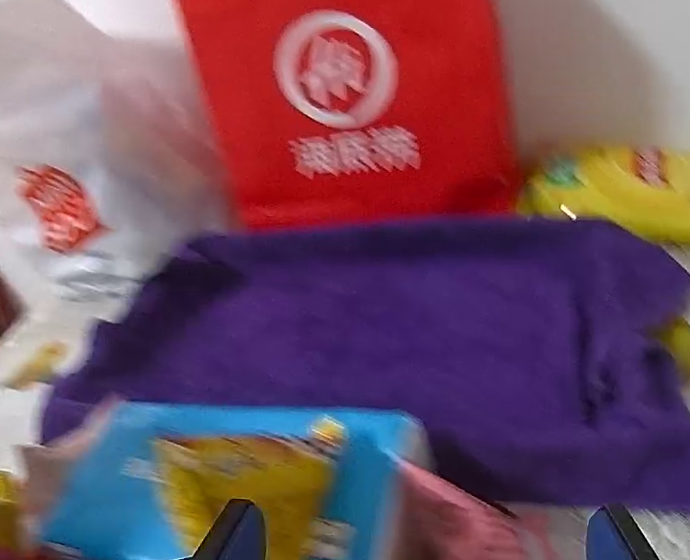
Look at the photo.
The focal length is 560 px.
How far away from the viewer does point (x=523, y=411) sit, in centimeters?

25.3cm

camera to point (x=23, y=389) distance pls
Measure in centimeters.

41.6cm

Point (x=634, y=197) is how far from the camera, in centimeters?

36.7cm

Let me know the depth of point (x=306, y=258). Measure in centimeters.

43.7cm

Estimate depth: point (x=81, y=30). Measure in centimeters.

41.5cm

